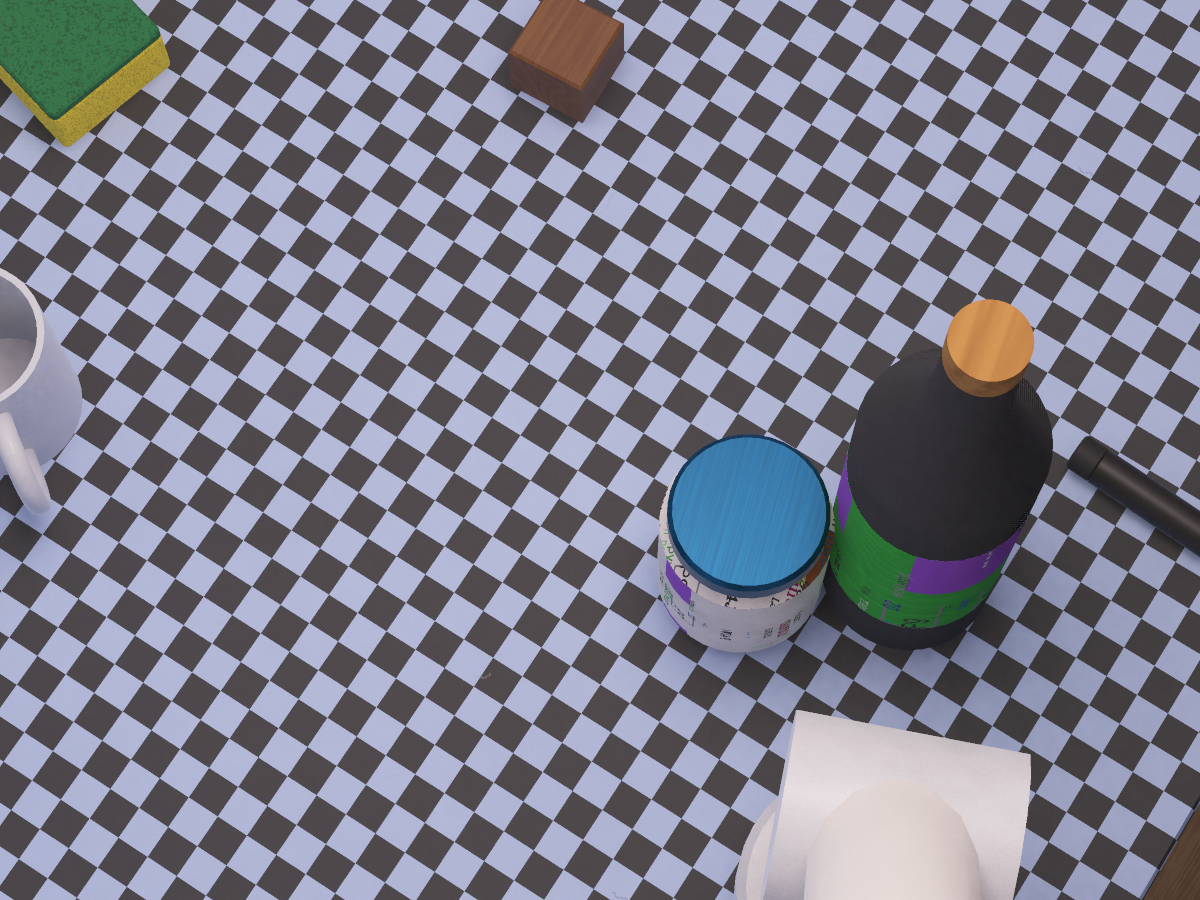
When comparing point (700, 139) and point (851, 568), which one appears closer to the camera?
point (851, 568)

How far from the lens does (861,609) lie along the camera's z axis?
48.79 inches

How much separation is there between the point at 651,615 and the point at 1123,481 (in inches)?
8.51

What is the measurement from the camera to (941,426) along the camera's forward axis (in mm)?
1053

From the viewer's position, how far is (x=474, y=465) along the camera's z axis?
1.300 metres

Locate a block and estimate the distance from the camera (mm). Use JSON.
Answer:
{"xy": [566, 55], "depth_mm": 1317}

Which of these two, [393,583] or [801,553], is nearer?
[801,553]

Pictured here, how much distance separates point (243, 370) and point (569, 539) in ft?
0.551

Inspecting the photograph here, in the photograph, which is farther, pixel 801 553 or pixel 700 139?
pixel 700 139

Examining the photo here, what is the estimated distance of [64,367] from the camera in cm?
126.8

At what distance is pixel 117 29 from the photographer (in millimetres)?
1323

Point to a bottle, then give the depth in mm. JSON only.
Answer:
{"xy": [939, 482], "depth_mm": 1075}

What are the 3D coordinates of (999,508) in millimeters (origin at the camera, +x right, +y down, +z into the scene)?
(150, 22, 1089)

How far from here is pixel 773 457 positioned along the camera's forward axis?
3.912 ft

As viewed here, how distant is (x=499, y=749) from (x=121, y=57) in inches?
14.13

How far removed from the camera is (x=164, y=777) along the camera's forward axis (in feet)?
4.130

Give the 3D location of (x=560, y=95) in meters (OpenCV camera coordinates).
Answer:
(-0.018, -0.163, 1.332)

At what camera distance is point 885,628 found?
1246 mm

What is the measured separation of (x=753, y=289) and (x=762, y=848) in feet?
0.867
